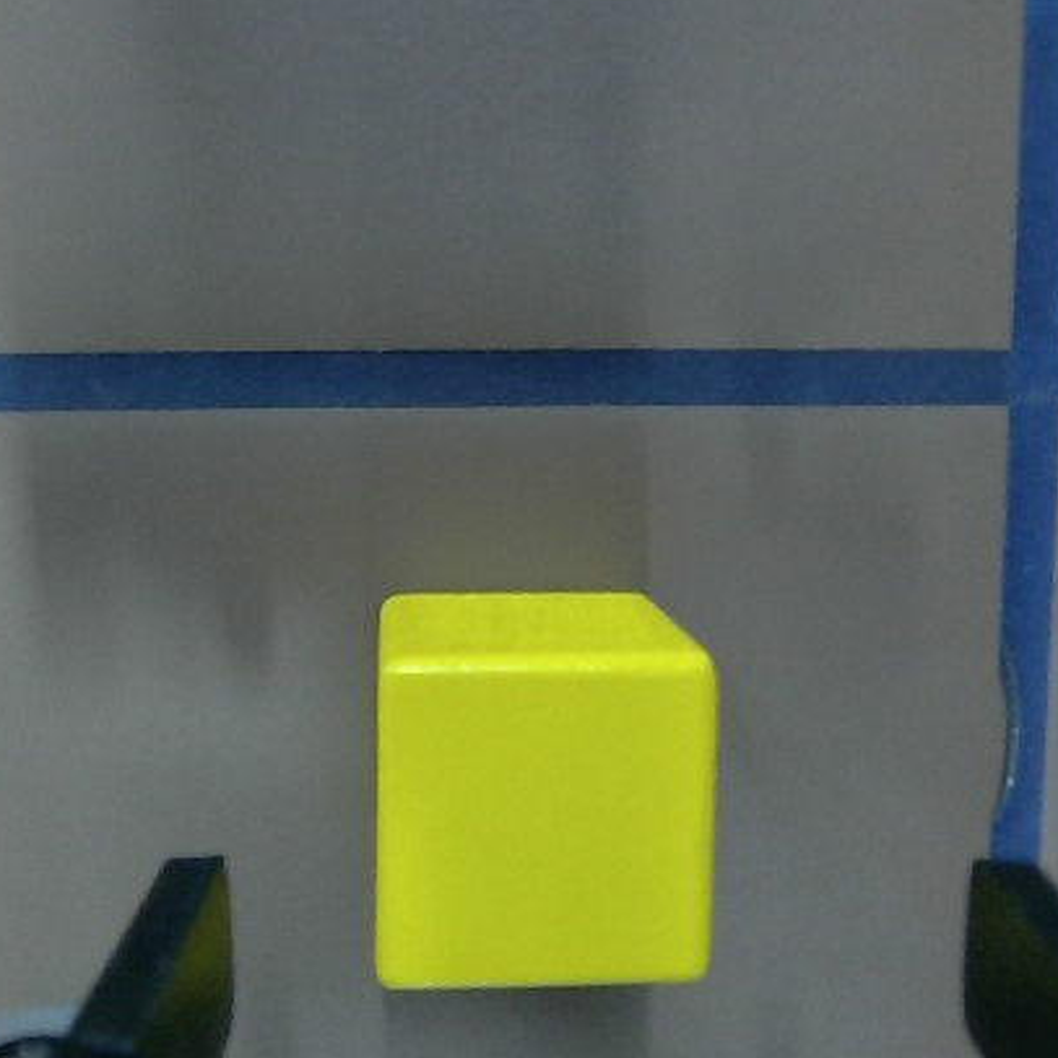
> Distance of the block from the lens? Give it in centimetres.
17.7 centimeters
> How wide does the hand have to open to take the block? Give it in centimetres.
5.0 centimeters
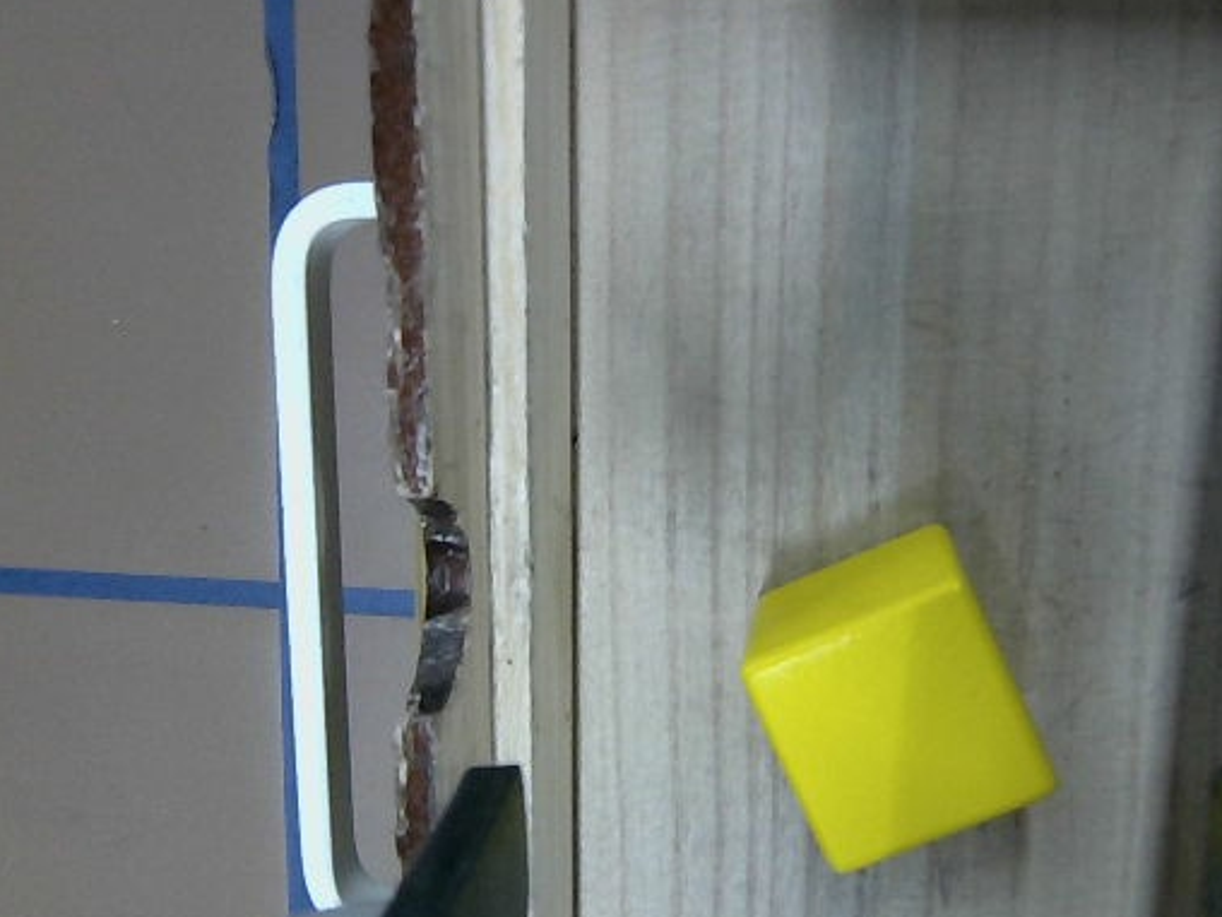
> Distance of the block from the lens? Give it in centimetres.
21.0 centimeters
